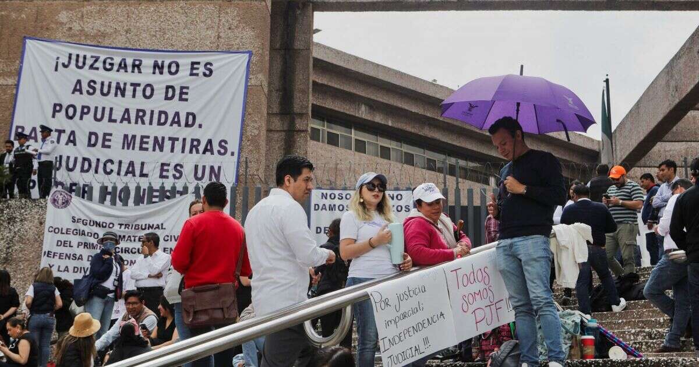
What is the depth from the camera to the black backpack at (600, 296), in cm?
902.3
